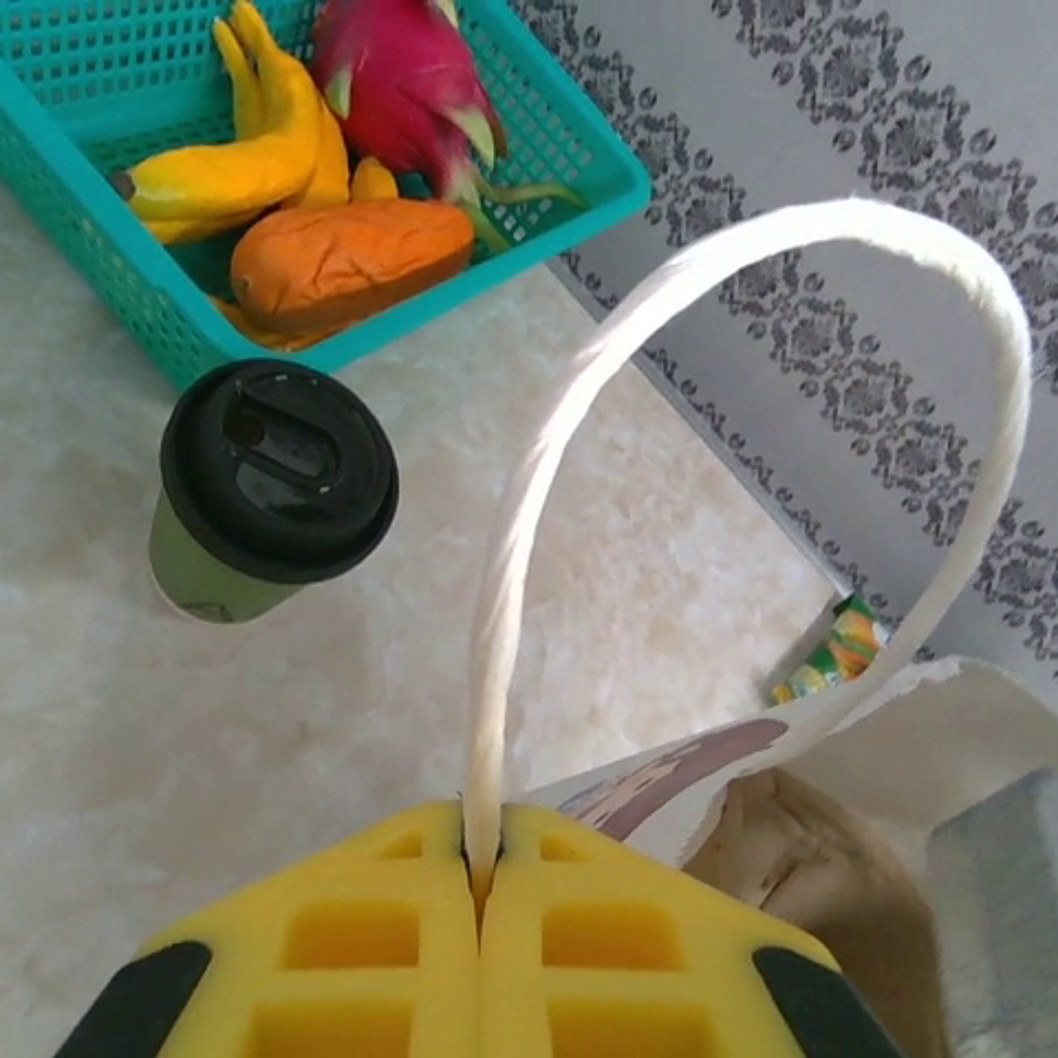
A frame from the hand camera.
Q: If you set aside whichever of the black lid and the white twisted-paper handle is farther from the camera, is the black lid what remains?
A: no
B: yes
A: A
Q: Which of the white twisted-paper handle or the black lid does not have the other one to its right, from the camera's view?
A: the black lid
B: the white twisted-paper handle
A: B
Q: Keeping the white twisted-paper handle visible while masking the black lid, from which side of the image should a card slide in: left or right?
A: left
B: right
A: A
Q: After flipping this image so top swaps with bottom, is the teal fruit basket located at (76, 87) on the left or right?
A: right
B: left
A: B
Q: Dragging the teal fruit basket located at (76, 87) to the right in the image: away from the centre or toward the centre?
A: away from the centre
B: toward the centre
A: B
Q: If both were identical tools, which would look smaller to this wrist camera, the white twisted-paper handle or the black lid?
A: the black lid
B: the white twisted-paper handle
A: A
